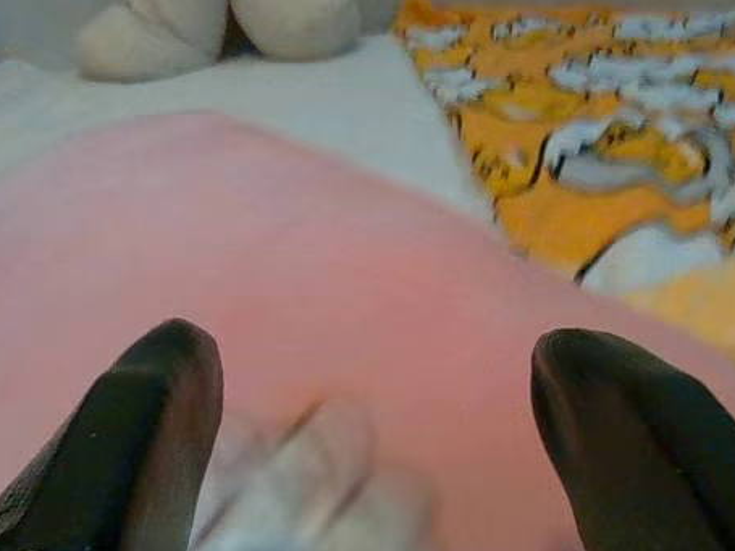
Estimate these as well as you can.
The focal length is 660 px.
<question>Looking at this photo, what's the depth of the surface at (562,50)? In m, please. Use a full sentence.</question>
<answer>The surface at (562,50) appears at a camera distance of 0.98 metres.</answer>
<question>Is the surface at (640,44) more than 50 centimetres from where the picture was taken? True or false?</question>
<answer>True</answer>
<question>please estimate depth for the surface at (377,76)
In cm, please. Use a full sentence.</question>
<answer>Along the camera's viewing axis, the surface at (377,76) is 95 centimetres out.</answer>
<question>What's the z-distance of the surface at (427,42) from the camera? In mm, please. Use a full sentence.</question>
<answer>In camera coordinates, the surface at (427,42) has a depth of 1072 millimetres.</answer>
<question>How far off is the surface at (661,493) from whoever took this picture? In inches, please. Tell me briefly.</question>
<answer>The surface at (661,493) is at a depth of 3 inches.</answer>
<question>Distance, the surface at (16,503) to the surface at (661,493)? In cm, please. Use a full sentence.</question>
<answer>The actual distance between the surface at (16,503) and the surface at (661,493) is close to 6 centimetres.</answer>
